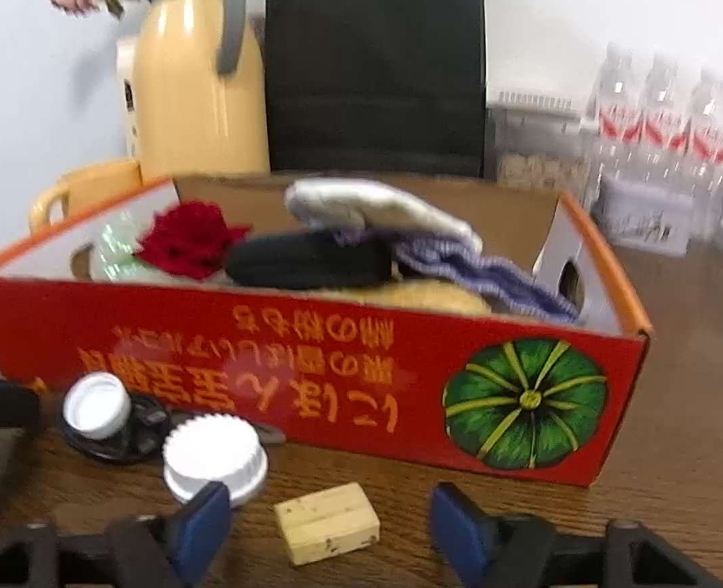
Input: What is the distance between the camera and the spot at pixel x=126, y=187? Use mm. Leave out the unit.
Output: 487
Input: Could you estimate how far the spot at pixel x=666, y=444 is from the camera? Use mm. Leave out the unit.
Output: 202
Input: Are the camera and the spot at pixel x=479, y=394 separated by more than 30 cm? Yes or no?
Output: No
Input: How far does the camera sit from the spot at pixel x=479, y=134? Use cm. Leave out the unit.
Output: 51.6
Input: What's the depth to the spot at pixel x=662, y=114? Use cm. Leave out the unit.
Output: 50.2
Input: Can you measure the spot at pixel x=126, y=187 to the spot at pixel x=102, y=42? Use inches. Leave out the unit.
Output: 17.5
